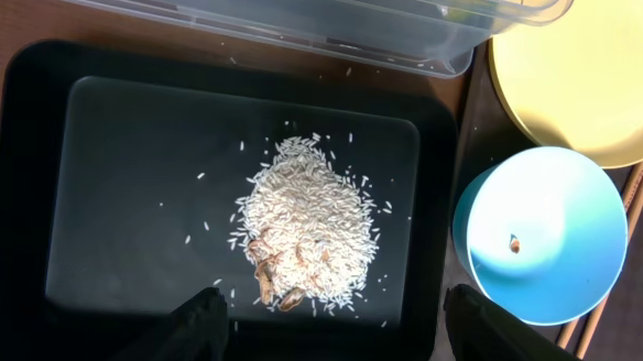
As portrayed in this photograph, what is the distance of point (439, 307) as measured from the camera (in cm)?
23.6

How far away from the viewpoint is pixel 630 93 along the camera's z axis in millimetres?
285

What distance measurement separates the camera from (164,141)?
249 mm

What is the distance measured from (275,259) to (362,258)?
64 millimetres

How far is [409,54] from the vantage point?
0.265m

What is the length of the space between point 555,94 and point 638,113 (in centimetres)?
7.5

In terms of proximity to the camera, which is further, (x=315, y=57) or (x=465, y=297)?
(x=315, y=57)

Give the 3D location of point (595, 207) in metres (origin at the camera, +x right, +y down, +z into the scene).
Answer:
(0.199, 0.020, 0.251)

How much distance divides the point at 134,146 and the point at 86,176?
0.121 ft

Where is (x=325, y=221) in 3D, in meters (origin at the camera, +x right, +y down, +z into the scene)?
(0.003, 0.029, 0.256)

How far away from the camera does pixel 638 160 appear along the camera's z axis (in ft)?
0.879

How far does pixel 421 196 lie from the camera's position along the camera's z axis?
26.8 centimetres

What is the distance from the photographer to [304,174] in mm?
255

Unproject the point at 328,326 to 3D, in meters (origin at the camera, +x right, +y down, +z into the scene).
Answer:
(0.005, 0.107, 0.263)

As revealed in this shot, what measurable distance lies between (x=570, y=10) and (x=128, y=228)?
37.6 centimetres

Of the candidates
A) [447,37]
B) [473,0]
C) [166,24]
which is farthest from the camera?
[166,24]

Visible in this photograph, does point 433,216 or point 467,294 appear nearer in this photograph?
point 467,294

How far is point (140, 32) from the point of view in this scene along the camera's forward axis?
24.9cm

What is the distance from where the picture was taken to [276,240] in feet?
0.830

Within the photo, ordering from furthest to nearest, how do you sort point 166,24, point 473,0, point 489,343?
point 166,24
point 473,0
point 489,343

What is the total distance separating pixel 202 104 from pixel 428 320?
0.217 m

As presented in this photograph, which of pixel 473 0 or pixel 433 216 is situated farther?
pixel 433 216

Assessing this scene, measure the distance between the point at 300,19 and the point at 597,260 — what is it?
27.0cm
